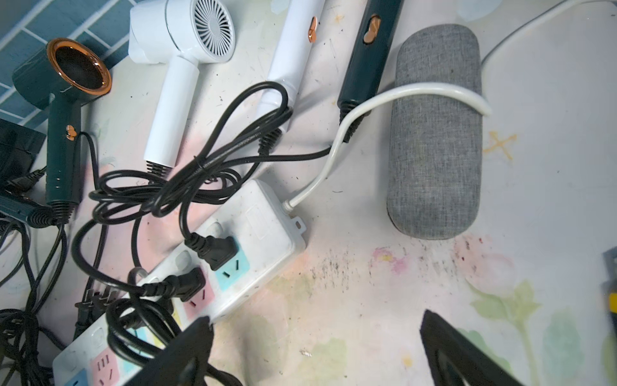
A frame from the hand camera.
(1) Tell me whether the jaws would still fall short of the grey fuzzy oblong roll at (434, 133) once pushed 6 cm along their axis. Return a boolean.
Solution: true
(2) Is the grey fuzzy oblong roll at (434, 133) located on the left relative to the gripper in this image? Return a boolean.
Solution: false
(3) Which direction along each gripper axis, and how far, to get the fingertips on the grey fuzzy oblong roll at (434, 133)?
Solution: right 8.7 cm, then up 5.8 cm, then forward 9.5 cm
